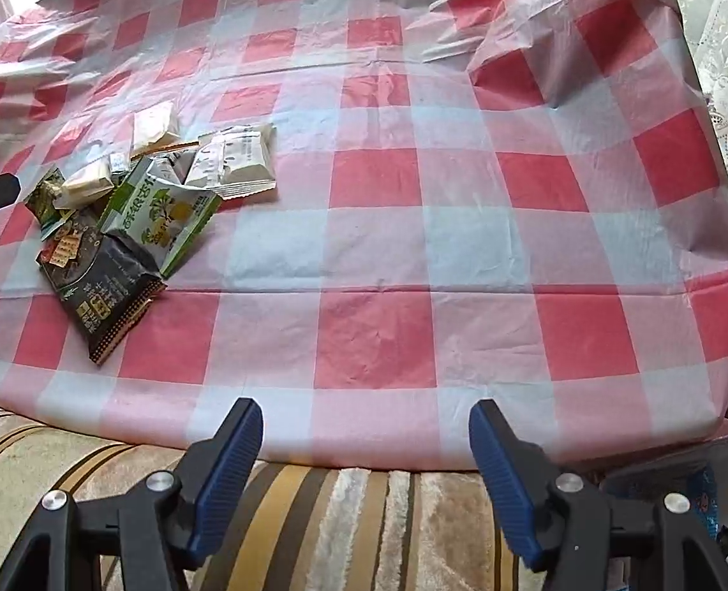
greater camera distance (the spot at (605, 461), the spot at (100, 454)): the spot at (605, 461)
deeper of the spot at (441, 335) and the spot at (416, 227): the spot at (416, 227)
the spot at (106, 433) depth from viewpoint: 0.165 meters
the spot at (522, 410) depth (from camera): 0.164 meters
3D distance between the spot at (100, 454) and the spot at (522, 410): 0.194 meters
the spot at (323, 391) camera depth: 0.176 meters
